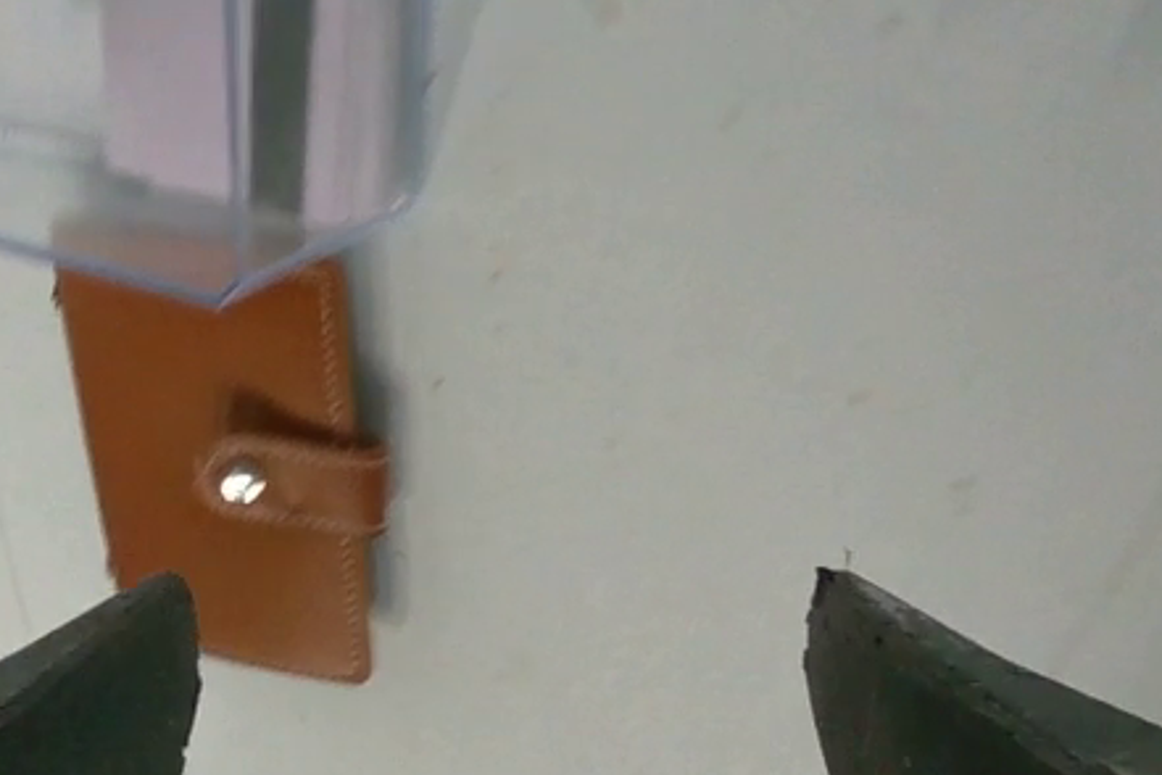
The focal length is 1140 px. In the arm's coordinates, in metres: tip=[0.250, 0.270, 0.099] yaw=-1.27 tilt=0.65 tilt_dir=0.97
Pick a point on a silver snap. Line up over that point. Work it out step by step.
Silver snap: at (243, 486)
Going straight down, the gripper lands at: (695, 400)
Error right in the picture ≈ -0.097 m
Error up in the picture ≈ -0.029 m
Picture right, in the arm's axes = (cos(yaw), sin(yaw)) = (cos(-1.27), sin(-1.27)) = (0.296, -0.955)
Picture up, in the arm's axes = (-sin(yaw), cos(yaw)) = (0.955, 0.296)
Move = error right · picture right + error up · picture up = -0.097 · (0.296, -0.955) + (-0.029) · (0.955, 0.296) = (-0.056, 0.084) m
Target = tip + move = (0.250, 0.270) + (-0.056, 0.084) = (0.194, 0.354) m
Length of the move = √((-0.056)² + 0.084²) = 0.101 m
Lined up before moving (within 0.02 m)? 0.101 ≥ 0.02, so no
